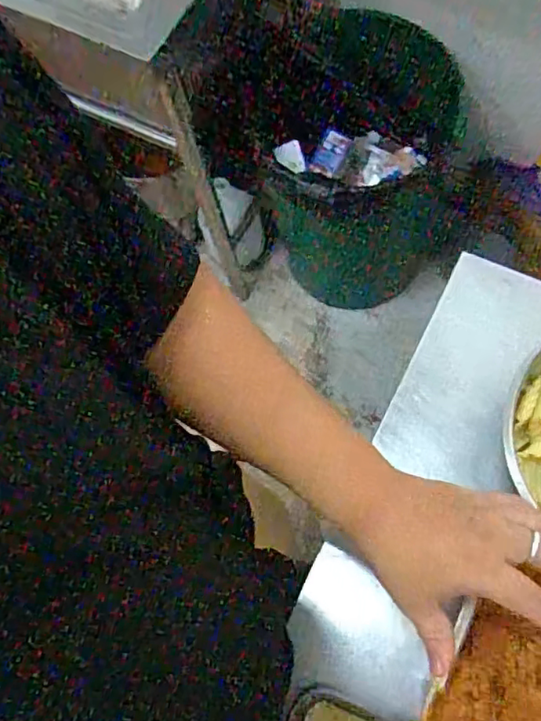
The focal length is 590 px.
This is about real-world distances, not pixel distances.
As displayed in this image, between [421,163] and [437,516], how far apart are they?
93.2 cm

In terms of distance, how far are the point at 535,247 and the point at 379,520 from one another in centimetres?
115.2

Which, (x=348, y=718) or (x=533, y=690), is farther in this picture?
(x=348, y=718)

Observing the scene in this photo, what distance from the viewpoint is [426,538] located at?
15.56 inches

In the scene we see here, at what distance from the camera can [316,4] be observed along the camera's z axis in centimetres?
81.2

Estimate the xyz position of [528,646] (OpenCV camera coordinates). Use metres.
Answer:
(0.211, 0.234, 0.442)

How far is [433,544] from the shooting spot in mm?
393

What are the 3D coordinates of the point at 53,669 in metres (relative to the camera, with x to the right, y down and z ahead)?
(-0.128, 0.186, 0.360)

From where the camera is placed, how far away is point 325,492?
0.413 m

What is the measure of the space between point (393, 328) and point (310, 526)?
104.1 centimetres

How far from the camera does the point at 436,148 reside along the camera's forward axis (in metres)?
1.167

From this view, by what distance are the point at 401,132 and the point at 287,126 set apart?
233mm

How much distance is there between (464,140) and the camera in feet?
3.855

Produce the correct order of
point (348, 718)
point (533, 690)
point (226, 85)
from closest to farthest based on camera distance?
point (533, 690)
point (348, 718)
point (226, 85)

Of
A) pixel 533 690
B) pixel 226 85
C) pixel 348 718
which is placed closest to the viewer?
pixel 533 690

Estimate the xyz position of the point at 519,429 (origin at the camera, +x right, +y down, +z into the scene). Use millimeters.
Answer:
(258, 71, 582)

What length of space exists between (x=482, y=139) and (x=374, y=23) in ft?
1.323

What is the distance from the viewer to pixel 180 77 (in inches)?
35.10

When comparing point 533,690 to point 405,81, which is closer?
point 533,690

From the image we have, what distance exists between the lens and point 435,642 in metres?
0.384

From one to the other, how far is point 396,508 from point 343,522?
3.9 centimetres

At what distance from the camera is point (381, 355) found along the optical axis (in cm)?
140.5
